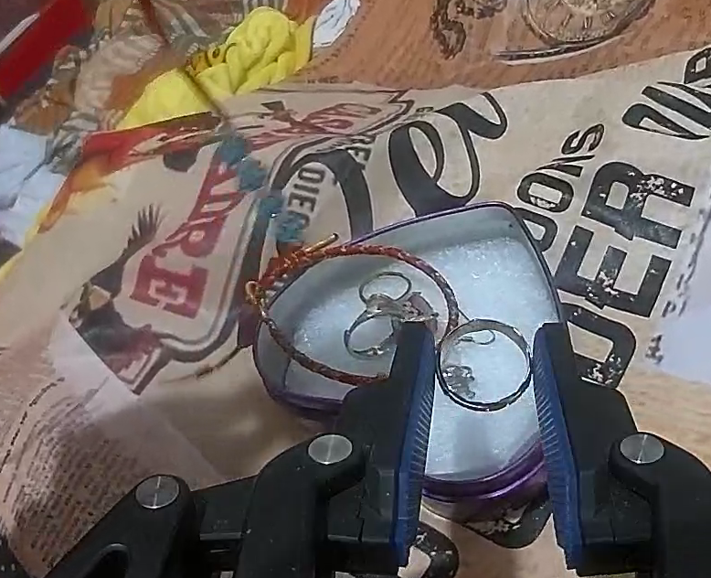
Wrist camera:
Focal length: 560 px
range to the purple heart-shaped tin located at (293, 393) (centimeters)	16.9
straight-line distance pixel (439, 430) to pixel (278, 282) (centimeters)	7.4
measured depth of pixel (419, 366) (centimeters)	10.7
